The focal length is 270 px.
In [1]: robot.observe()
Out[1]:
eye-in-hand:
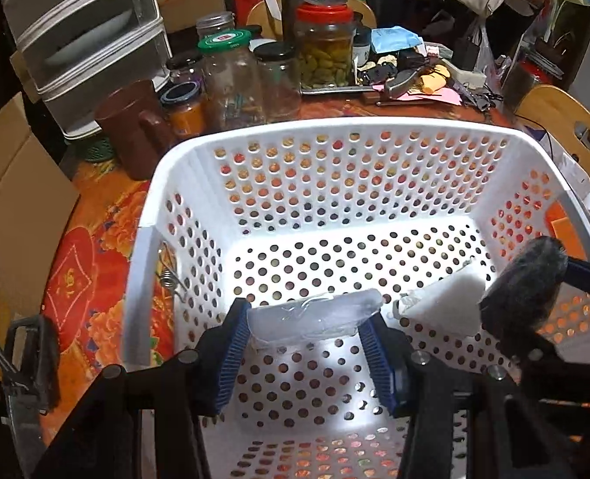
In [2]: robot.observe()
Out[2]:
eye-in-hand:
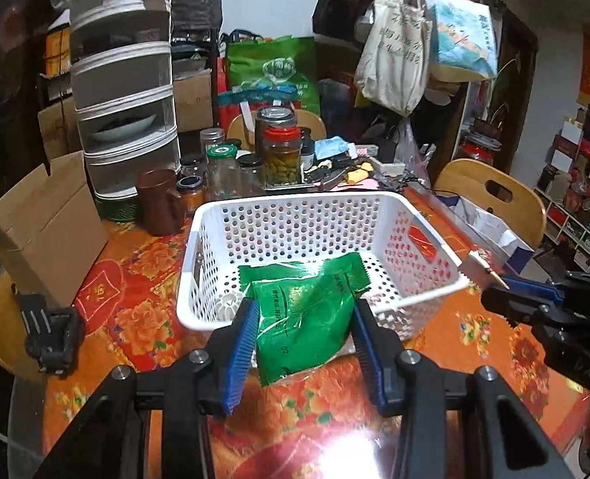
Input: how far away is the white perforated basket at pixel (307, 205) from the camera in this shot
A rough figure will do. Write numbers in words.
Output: Three hundred ninety millimetres
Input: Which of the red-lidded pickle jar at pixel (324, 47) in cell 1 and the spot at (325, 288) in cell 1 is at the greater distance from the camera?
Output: The red-lidded pickle jar at pixel (324, 47) in cell 1
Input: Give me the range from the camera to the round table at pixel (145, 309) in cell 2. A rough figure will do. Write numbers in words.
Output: Three hundred fifty-five millimetres
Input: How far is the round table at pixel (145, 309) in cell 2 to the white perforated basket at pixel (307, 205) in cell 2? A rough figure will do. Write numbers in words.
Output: Two hundred ninety-four millimetres
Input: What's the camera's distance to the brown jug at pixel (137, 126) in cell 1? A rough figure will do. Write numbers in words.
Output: Two hundred fifty-two millimetres
